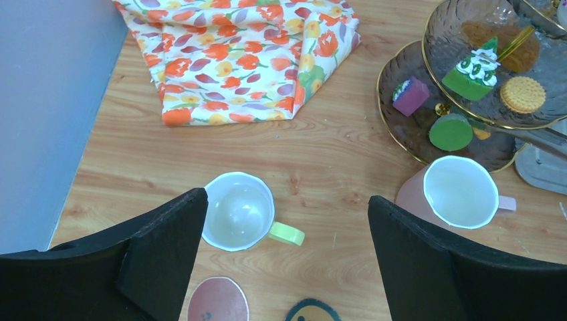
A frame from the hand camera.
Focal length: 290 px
Input: Suppose this picture is shown in an ordinary, unmirrored preview. Does the biscuit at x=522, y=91 appear on the right or left side of the yellow-green mug?
Output: right
Input: If I want to set a napkin beside the biscuit on the side facing the yellow-green mug, which side of the biscuit is that in the image, left or right?
Output: left
Input: Suppose you tipped the photo onto its side so its top edge faced right. Which of the yellow-green mug or the biscuit would sit nearer the left edge?
Output: the yellow-green mug
